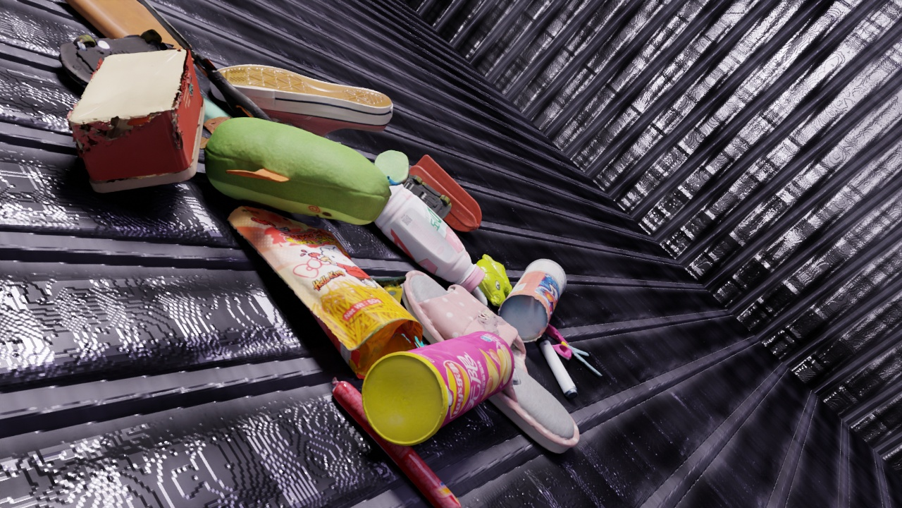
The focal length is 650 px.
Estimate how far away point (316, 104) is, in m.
0.831
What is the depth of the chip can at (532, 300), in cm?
95.8
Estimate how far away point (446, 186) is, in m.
1.026
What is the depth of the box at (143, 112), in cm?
57.5
